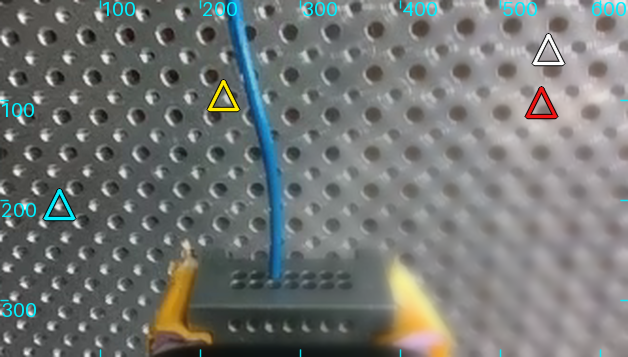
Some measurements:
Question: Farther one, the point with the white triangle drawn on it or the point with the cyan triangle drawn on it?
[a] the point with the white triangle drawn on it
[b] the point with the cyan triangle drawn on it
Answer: [b]

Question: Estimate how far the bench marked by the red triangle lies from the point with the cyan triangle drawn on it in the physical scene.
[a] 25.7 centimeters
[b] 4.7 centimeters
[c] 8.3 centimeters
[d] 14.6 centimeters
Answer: [a]

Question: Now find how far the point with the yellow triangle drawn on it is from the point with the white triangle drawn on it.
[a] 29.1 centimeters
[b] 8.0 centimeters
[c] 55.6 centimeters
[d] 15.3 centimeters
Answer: [d]

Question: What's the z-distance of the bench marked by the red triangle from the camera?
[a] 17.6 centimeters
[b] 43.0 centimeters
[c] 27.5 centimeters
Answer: [c]

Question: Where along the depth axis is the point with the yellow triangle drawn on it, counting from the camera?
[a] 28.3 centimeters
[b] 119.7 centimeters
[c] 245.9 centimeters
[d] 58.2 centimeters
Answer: [a]

